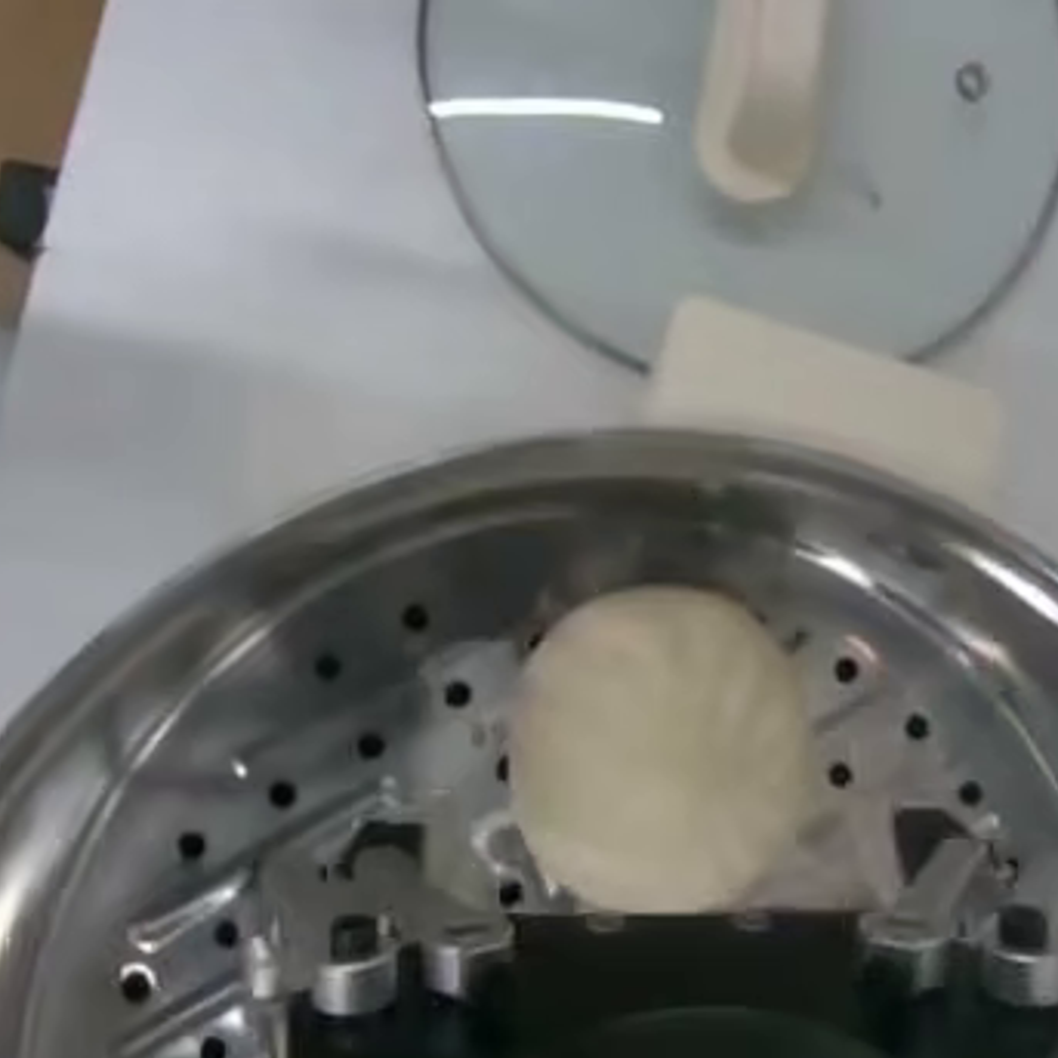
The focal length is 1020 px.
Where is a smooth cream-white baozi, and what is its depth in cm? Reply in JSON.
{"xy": [664, 781], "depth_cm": 22.3}
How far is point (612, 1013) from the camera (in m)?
0.143
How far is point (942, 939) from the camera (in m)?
0.152
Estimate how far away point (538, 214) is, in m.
0.420
